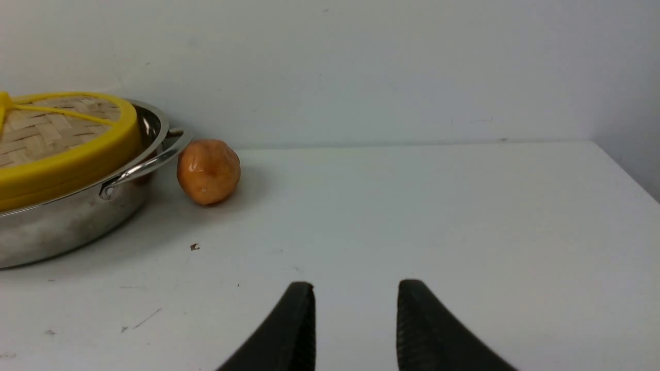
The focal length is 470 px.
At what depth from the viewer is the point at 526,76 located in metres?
0.55

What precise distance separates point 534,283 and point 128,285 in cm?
33.1

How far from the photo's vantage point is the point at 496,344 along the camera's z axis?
31.8cm

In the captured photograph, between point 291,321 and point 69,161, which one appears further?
point 69,161

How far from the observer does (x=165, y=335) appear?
34.1 centimetres

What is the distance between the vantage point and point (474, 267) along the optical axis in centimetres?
38.9

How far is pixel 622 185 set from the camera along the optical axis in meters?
0.49

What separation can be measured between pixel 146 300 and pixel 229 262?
0.238 ft

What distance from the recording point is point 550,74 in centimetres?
54.5

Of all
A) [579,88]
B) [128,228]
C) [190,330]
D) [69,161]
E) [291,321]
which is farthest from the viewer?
[579,88]

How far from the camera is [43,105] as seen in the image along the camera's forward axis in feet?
1.64

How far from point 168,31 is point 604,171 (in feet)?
1.72

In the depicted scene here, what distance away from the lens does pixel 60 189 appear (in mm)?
403

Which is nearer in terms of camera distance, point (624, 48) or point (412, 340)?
point (412, 340)

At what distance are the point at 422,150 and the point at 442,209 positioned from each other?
136 millimetres

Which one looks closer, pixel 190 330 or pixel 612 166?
pixel 190 330

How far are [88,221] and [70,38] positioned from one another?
0.921 ft

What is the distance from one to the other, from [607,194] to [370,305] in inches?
11.41

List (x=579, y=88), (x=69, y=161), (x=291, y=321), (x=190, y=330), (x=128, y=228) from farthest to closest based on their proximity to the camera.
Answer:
(x=579, y=88), (x=128, y=228), (x=69, y=161), (x=190, y=330), (x=291, y=321)

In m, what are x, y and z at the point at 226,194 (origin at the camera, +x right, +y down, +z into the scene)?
(-0.120, 0.001, 0.494)

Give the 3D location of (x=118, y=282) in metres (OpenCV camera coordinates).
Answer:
(-0.187, 0.075, 0.397)

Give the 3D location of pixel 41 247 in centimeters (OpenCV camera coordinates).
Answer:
(-25.7, 4.6, 40.4)

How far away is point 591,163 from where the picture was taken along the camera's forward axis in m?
0.54
